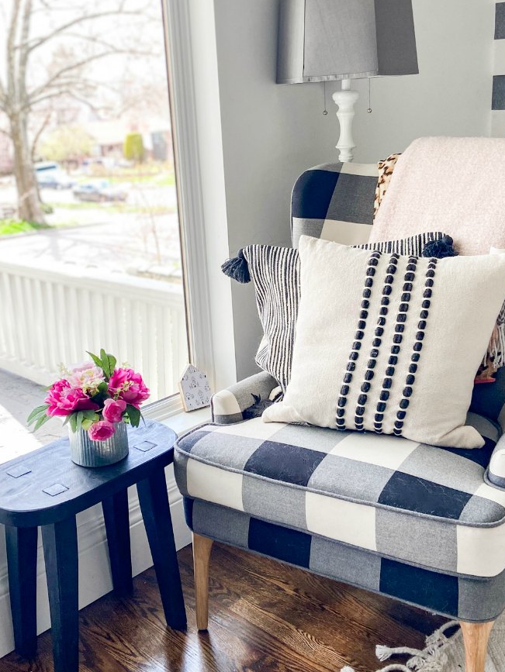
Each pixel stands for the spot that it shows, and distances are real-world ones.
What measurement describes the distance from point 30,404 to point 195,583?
616mm

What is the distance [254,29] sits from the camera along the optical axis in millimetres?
2132

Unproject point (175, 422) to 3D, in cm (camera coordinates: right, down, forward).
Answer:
(-22, 24, 227)

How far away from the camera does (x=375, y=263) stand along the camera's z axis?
5.66 feet

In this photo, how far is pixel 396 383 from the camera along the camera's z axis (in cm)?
165

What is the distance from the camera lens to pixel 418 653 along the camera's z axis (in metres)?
1.76

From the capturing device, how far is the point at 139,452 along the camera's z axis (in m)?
1.81

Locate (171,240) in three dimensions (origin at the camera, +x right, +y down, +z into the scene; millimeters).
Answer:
(-236, -276, 2310)

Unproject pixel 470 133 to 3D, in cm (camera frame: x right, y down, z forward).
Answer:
(82, -77, 304)

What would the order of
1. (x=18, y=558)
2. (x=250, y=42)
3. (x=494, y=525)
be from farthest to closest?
1. (x=250, y=42)
2. (x=18, y=558)
3. (x=494, y=525)

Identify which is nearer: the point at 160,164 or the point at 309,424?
the point at 309,424

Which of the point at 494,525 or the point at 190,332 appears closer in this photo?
the point at 494,525

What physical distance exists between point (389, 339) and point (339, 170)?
0.65 metres

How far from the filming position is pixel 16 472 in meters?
1.72

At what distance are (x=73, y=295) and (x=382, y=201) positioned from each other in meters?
0.91

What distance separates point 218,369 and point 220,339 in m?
0.10

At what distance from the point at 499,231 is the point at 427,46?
118 cm

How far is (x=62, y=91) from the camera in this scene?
238 centimetres

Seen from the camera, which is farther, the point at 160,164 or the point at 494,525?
the point at 160,164

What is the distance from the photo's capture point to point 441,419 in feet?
5.38

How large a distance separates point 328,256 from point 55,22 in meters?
1.18

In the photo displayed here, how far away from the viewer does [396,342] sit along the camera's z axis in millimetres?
1660

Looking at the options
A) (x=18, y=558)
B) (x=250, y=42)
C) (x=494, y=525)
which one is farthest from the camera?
(x=250, y=42)
